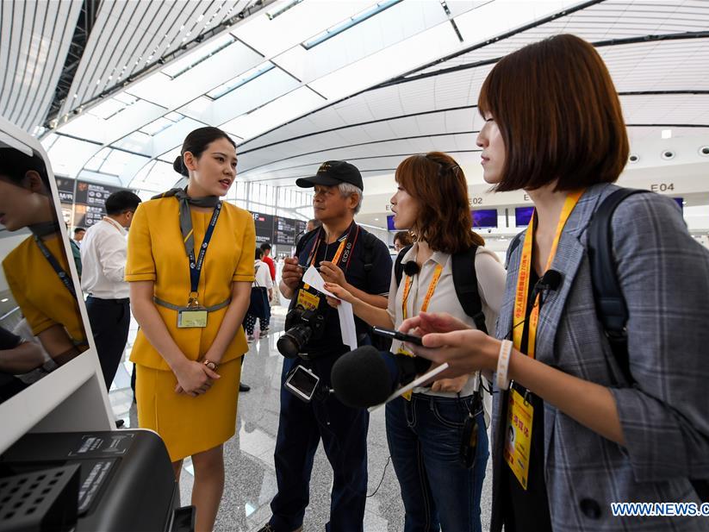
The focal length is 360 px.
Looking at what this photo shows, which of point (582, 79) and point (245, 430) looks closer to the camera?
point (582, 79)

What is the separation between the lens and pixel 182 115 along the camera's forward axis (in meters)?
10.4

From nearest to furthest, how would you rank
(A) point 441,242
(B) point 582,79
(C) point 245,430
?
(B) point 582,79 < (A) point 441,242 < (C) point 245,430

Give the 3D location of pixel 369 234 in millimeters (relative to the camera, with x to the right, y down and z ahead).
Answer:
(87, -183, 2097)

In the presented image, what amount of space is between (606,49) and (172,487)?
9129mm

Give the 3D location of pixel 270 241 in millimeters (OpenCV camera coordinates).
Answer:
(-3639, -1057, 15575)

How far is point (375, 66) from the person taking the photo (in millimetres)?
8274

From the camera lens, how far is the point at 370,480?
246 centimetres

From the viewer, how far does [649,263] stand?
0.61m

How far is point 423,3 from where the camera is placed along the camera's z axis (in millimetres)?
6384

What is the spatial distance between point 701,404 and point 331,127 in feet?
39.6

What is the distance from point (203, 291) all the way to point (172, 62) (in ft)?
22.5

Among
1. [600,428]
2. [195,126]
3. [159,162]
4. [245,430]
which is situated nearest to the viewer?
[600,428]

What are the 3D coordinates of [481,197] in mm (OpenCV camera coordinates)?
(3574, -1909, 9912)

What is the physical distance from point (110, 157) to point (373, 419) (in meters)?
14.0

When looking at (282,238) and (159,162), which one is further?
(282,238)

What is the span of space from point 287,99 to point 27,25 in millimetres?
6028

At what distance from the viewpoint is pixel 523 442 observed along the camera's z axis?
84cm

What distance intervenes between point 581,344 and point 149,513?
83cm

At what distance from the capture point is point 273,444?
2.91 meters

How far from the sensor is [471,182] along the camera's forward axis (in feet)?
34.3

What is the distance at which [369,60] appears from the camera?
8.33m

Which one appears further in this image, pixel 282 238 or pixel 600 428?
pixel 282 238
